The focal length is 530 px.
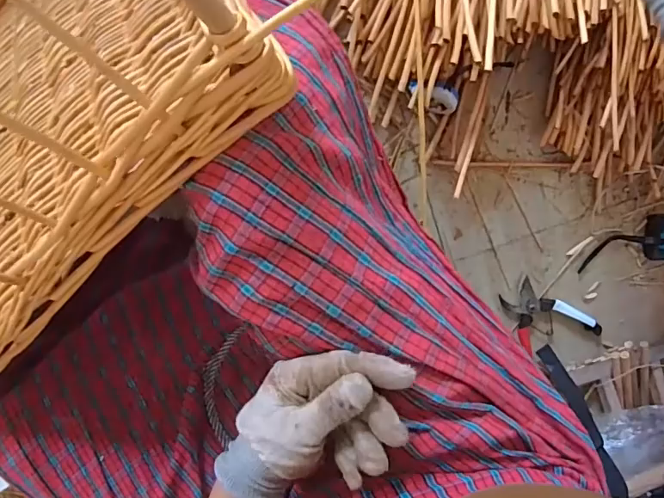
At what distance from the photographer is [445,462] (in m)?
0.386

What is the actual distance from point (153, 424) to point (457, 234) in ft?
1.585

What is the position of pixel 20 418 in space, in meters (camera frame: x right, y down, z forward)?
(-0.300, 0.160, 0.421)

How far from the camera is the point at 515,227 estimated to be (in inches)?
29.01

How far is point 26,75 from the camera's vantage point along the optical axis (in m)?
0.477

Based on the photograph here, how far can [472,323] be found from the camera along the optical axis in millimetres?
395

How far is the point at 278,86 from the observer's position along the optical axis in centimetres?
31.1

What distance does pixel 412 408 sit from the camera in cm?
36.6

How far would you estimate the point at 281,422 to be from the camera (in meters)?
0.348

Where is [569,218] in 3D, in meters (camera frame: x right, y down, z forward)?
(0.351, -0.044, 0.731)

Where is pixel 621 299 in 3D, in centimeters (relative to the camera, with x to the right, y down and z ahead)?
(46.9, 8.8, 77.3)

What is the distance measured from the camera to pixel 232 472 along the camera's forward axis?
36.0cm

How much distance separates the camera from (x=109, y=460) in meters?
0.447

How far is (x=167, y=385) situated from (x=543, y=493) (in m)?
0.392
